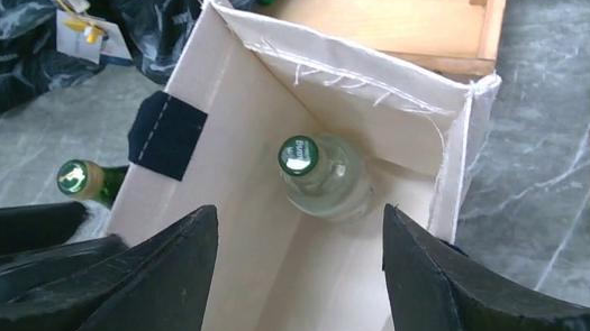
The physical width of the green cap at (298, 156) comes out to 1.0 in.
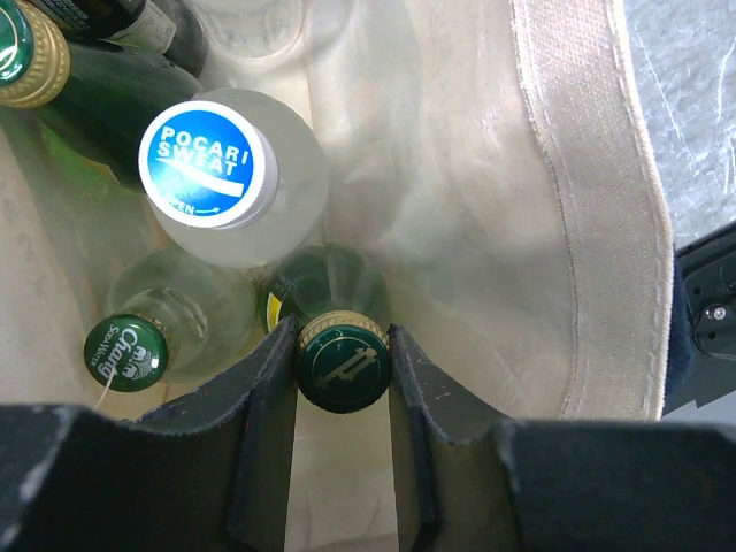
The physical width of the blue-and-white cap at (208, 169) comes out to 1.2 in.
